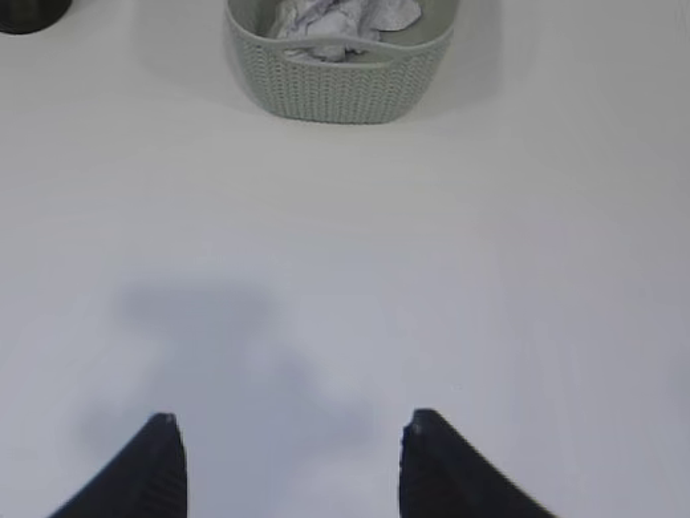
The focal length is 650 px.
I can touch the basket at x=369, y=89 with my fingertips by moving 6.0cm right, 1.8cm up and 34.9cm forward.
